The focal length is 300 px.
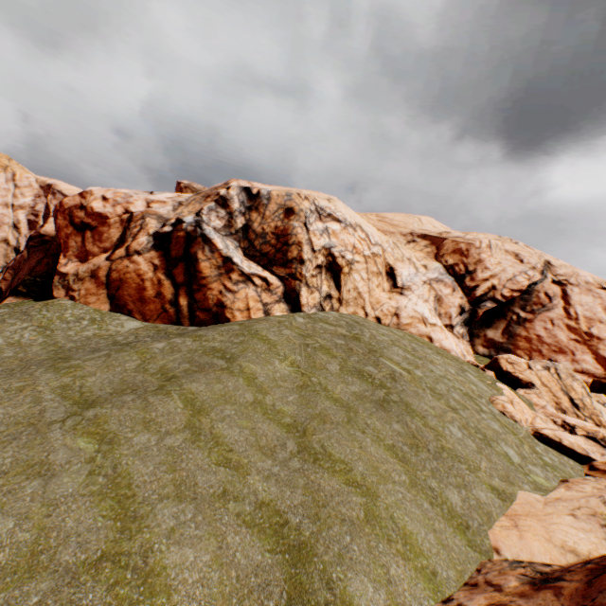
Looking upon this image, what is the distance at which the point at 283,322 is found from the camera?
2244cm

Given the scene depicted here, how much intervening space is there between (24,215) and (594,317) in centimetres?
8245

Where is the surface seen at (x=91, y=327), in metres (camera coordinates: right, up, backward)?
(-15.95, -1.82, -22.84)

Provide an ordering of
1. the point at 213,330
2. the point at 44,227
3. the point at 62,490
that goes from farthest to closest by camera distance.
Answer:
1. the point at 44,227
2. the point at 213,330
3. the point at 62,490

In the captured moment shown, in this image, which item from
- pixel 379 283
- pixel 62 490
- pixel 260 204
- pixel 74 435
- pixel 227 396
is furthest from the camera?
pixel 379 283

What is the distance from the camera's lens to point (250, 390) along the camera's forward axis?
13977 mm

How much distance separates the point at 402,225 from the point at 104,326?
4073cm

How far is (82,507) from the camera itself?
25.4 feet

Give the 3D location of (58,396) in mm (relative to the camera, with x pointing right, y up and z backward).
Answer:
(-10079, -3840, -12477)

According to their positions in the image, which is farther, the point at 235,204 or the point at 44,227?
the point at 44,227

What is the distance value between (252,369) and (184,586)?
9454 mm

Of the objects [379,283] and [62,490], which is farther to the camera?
[379,283]

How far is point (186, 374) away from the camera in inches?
579

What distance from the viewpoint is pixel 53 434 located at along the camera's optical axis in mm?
10070

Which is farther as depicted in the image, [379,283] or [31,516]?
[379,283]

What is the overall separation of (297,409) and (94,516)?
25.6ft

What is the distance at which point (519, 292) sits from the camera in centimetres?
3628

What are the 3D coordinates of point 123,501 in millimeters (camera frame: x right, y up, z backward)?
(-4788, -5294, -8086)

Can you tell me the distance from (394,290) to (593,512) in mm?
25106

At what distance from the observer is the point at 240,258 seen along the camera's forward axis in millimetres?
26031

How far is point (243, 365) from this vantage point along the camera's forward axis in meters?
15.8

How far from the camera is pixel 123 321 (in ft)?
80.6

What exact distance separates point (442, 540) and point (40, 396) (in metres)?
15.8
